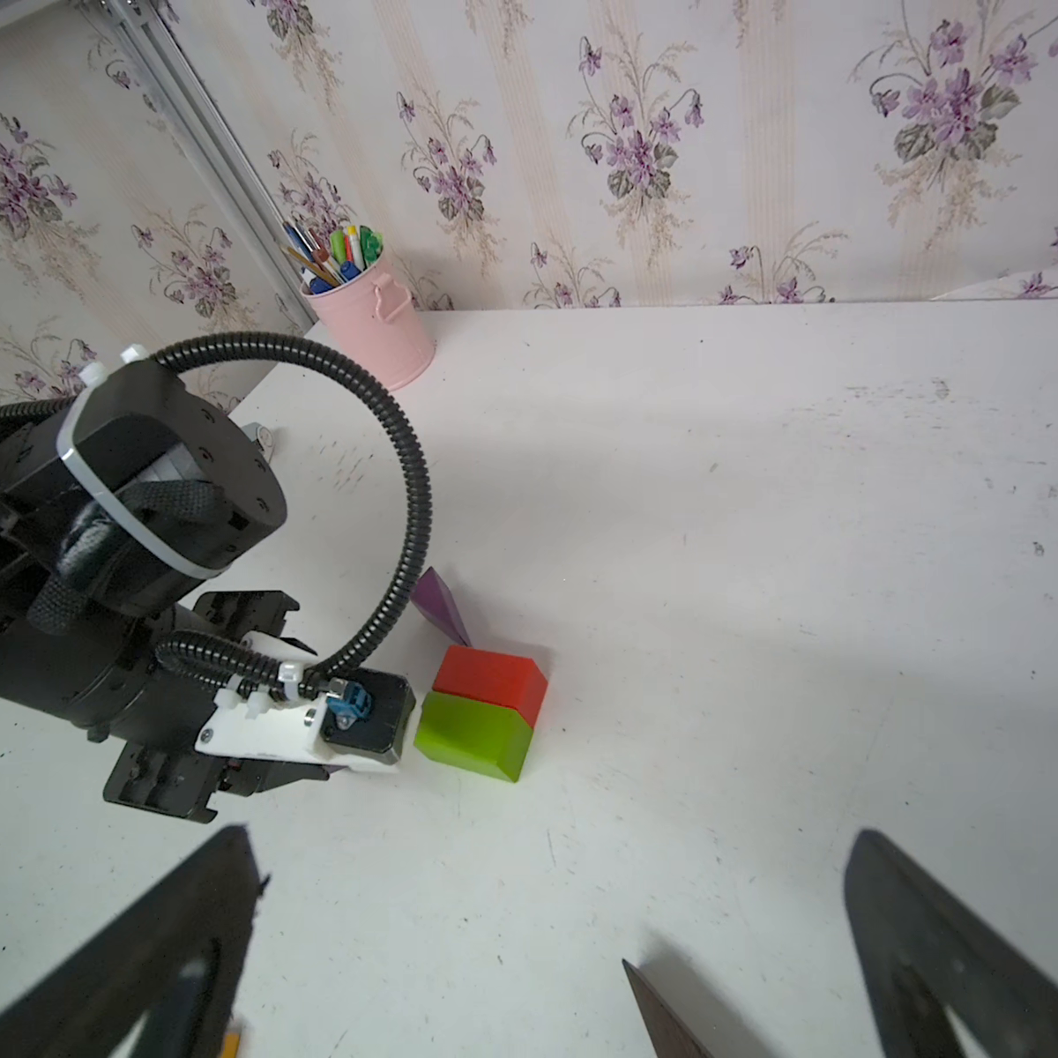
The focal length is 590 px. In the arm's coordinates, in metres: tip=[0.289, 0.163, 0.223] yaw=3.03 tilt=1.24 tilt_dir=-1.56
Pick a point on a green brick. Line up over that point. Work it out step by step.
Green brick: pixel (473, 736)
Where the gripper would land: (710, 1027)
Offset right in the picture ≈ -0.102 m
Offset up in the picture ≈ 0.117 m
Picture right, in the arm's axes = (cos(yaw), sin(yaw)) = (cos(3.03), sin(3.03)) = (-0.994, 0.111)
Picture up, in the arm's axes = (-sin(yaw), cos(yaw)) = (-0.111, -0.994)
Move = offset right × picture right + offset up × picture up = -0.102 × (-0.994, 0.111) + 0.117 × (-0.111, -0.994) = (0.088, -0.128) m
Goal = tip + move = (0.289, 0.163) + (0.088, -0.128) = (0.377, 0.035) m
Distance to move = √(0.088² + (-0.128)²) = 0.155 m
Lined up before moving (within 0.02 m)? 0.155 ≥ 0.02, so no
